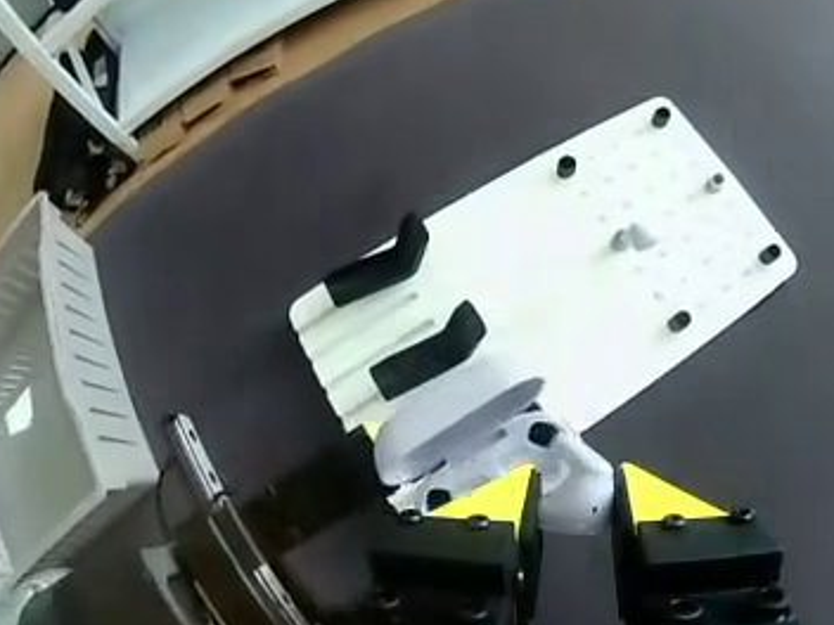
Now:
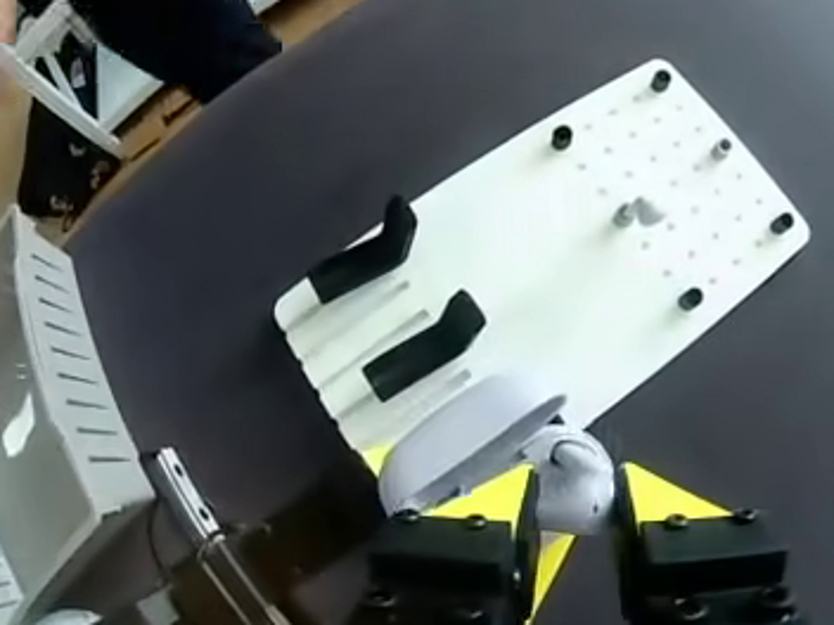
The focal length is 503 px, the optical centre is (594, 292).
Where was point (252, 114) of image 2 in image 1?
[278, 128]
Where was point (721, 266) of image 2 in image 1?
[710, 291]
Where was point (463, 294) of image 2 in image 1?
[467, 305]
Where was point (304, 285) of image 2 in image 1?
[319, 290]
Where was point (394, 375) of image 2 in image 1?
[399, 378]
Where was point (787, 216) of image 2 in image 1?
[775, 247]
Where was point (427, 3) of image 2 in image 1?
[447, 34]
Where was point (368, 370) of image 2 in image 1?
[375, 371]
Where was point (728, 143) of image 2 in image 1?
[721, 177]
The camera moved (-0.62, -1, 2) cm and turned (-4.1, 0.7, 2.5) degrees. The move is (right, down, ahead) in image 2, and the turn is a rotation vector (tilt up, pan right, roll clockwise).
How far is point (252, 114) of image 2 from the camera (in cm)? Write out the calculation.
Same point in image 1: (278, 128)
Lens distortion: too large to triangulate
Estimated depth ≈ 27.9 cm
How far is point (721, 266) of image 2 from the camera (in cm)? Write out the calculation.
Same point in image 1: (710, 291)
Lens distortion: small
Corrected for the turn = (710, 291) rotated by (4.1, -0.7, -2.5) degrees = (703, 250)
Disparity in x = 703 - 721 = -18 px
Pixels from centre = 703 - 594 = 109 px
Depth = (focal length × move right - pixels from centre × move ahead) / disparity = (503 × (-0.62) - 109 × 2) / (-18) = (-311.86 - 218) / (-18) = -529.86 / (-18) = 29.4 cm
